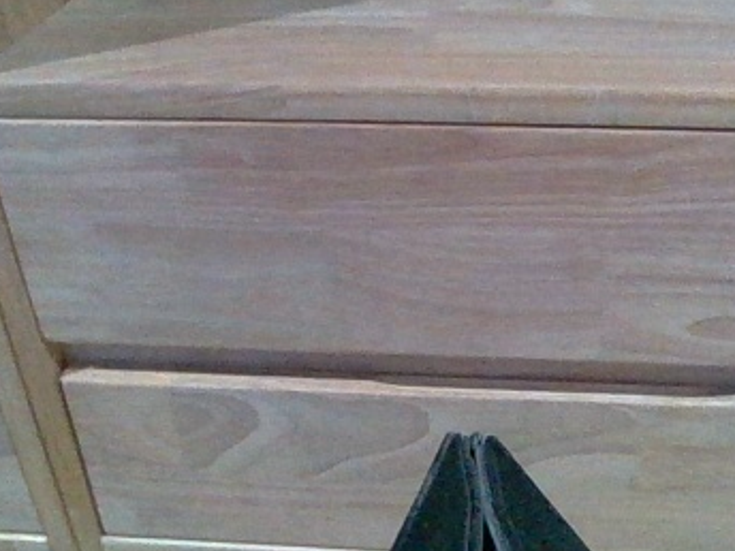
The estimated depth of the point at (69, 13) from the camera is 49.2 cm.
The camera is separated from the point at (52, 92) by 40.0 cm.
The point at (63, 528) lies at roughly 57.4 cm from the camera.
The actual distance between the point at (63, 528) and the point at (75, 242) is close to 23.5 cm.
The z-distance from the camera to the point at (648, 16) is 46.8 cm.
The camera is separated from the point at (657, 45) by 42.3 cm.
